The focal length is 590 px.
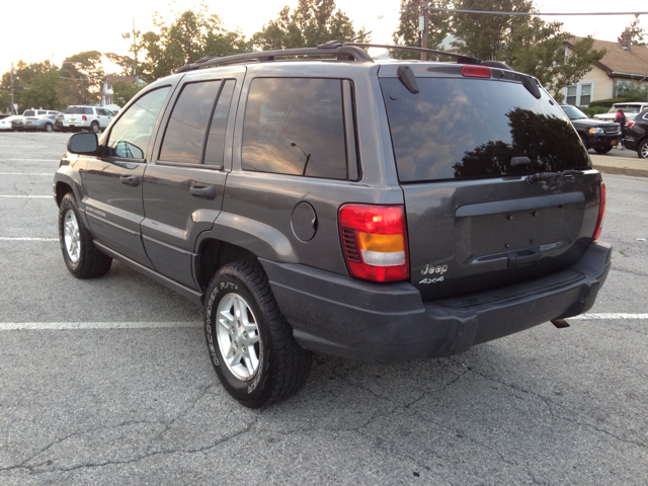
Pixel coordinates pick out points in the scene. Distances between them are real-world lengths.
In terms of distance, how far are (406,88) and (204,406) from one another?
195 centimetres

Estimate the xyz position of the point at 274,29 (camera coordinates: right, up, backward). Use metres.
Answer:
(-4.16, 18.04, -49.56)

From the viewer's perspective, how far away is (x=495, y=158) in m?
2.90

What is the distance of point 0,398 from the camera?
3182 mm

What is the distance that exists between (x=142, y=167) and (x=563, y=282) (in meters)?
2.77

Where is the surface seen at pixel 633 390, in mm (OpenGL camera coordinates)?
(1769, -843, -3350)

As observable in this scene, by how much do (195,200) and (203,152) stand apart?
0.30m

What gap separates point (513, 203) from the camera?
2852 mm

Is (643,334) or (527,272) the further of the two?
(643,334)

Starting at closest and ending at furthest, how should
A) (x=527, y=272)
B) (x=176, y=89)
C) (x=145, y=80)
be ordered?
(x=527, y=272), (x=176, y=89), (x=145, y=80)

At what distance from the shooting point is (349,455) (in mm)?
2717

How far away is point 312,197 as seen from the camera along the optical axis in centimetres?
268

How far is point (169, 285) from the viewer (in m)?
3.88

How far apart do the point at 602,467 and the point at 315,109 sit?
2.11m

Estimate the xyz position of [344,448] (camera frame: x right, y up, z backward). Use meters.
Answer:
(0.10, -0.97, -2.78)

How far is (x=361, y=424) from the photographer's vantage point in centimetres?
298

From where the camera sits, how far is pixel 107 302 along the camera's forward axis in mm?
4781

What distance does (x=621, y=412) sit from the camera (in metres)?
3.11

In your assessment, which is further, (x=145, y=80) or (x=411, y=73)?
(x=145, y=80)

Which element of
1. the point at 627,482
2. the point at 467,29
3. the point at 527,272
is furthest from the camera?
the point at 467,29

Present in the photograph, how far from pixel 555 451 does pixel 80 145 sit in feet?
12.7

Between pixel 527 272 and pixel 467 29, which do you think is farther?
pixel 467 29

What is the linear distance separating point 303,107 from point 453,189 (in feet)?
2.78
